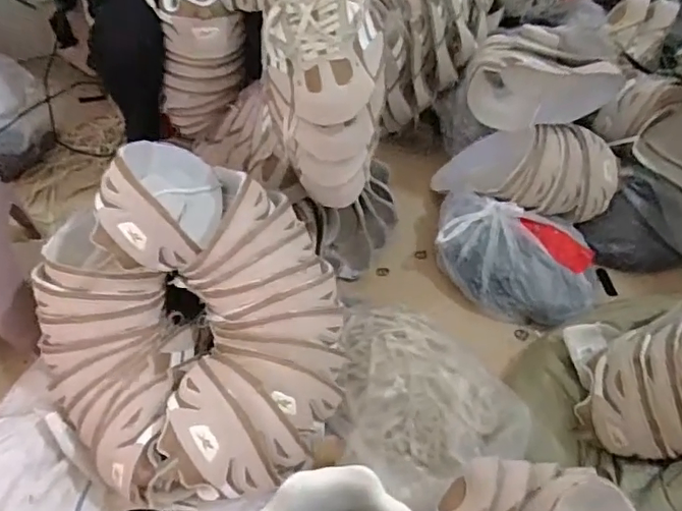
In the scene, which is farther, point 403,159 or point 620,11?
point 403,159

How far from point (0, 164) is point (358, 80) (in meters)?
0.775

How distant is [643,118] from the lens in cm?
96.1

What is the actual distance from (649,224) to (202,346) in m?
0.764

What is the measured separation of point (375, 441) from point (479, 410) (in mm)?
148

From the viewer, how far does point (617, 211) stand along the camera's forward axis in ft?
3.212

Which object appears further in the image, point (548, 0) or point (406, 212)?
point (548, 0)

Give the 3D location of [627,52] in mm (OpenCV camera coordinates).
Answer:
(517, -367, 1022)

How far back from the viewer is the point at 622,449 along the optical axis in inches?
26.01

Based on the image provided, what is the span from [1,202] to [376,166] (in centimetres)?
61.5

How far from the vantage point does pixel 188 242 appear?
687mm

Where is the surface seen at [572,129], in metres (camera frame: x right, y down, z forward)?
(0.386, -0.210, 0.945)

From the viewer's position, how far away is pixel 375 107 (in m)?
0.737

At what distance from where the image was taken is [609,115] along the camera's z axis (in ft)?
3.235

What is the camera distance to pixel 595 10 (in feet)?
3.895

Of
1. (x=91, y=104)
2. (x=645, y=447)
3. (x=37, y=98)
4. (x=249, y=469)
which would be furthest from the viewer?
(x=91, y=104)

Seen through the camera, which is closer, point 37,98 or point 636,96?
point 636,96

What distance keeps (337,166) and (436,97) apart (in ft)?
1.431

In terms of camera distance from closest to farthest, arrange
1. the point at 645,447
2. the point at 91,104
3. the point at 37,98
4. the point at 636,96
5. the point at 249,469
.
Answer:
the point at 249,469
the point at 645,447
the point at 636,96
the point at 37,98
the point at 91,104

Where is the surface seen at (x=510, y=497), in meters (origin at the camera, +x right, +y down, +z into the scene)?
(0.168, 0.239, 0.561)

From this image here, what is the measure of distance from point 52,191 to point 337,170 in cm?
62.4

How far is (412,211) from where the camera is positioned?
1.091 m

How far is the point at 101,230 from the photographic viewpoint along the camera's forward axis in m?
0.652
